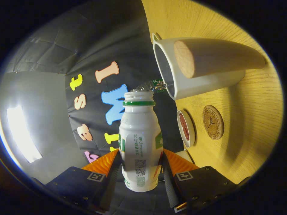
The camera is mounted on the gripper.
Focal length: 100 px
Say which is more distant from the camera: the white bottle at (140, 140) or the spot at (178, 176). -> The white bottle at (140, 140) is further.
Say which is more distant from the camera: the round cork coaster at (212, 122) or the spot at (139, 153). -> The round cork coaster at (212, 122) is further.
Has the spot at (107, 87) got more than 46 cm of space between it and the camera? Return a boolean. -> true
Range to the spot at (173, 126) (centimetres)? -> It's roughly 73 cm from the lens.
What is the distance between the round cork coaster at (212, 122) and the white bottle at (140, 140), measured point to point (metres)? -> My estimate is 0.19 m.
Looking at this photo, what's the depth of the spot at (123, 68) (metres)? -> 0.79 m from the camera.
